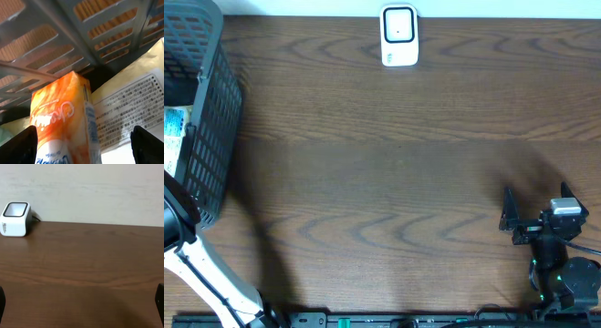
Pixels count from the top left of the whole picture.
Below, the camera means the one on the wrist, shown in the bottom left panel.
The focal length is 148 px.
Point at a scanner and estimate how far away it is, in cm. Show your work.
Position in the image: (16, 220)
Opposite edges: (2, 234), (30, 206)
Size in the image = √((30 − 2)² + (234 − 206)²) = 40 px
Actual size ≈ 13.8 cm
Depth = focal length × actual size ÷ size in the image = 148 × 13.8 ÷ 40 = 51.1 cm
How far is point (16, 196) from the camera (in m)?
0.57
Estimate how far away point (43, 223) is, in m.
0.59
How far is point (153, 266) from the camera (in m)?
0.38
